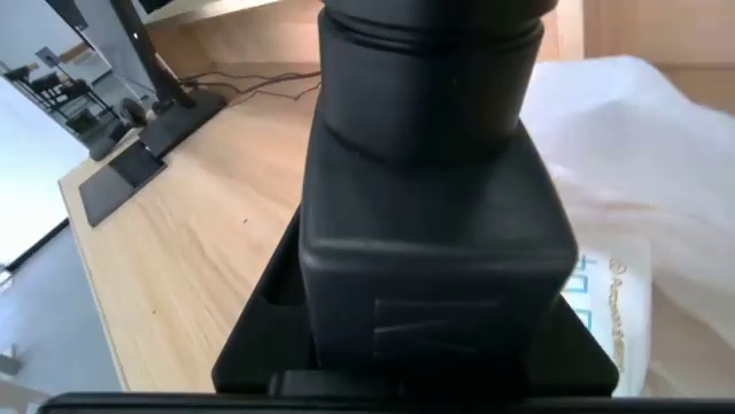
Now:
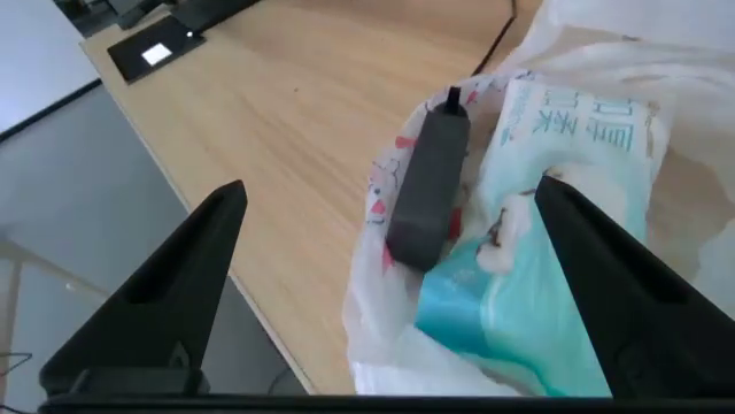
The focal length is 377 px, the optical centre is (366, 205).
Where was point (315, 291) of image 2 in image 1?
out of view
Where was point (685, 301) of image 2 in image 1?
on the gripper
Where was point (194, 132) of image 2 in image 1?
[144, 288]
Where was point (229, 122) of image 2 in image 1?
[178, 271]
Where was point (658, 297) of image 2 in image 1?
on the gripper
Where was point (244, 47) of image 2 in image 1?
[200, 170]
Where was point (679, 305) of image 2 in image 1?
on the gripper
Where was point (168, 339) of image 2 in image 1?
on the gripper
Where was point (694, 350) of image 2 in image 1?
on the gripper
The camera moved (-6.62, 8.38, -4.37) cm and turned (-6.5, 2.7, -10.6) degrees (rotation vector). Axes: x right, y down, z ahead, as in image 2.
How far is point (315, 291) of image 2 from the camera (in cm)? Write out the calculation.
Same point in image 1: out of view, so can't triangulate
Depth ≈ 26.7 cm
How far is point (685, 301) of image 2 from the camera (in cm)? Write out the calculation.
Same point in image 1: it moves with the camera, so can't triangulate
Depth ≈ 7.3 cm
